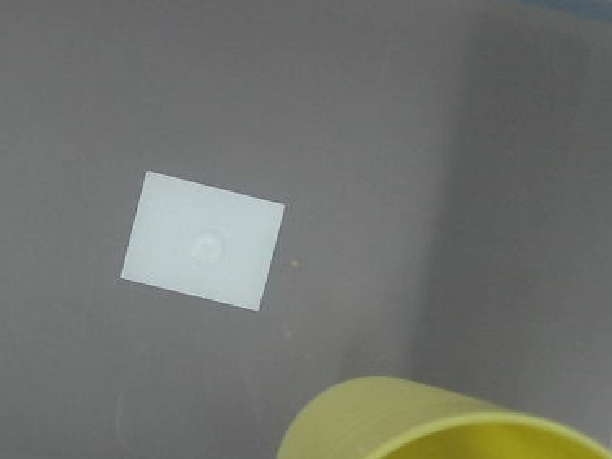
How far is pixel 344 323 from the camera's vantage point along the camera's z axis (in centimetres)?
24.8

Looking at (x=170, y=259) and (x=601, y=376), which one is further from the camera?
(x=601, y=376)

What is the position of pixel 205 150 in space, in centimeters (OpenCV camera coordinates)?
(-3.2, -2.5, 23.7)

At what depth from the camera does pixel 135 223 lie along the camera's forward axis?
23.6cm

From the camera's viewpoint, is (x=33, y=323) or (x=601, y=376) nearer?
(x=33, y=323)

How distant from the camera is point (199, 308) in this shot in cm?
24.1

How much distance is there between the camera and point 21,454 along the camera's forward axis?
23.7cm

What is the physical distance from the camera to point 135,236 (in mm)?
236

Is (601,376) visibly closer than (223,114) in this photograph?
No

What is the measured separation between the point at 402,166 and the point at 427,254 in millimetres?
29

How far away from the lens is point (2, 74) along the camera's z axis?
0.740 ft

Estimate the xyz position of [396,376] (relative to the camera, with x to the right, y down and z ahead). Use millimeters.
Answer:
(29, 47, 252)

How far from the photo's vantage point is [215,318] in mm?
242

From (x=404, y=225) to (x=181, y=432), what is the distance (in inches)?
3.83

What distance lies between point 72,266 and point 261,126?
0.074 m

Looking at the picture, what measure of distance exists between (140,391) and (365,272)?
81mm

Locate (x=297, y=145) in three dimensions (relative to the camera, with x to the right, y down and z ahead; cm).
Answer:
(-0.3, -2.7, 24.1)

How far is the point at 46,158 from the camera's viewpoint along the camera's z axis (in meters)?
0.230

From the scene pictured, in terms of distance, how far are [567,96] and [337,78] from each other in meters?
0.075

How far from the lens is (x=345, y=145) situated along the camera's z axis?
24.3 centimetres

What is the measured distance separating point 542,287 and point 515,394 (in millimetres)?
36
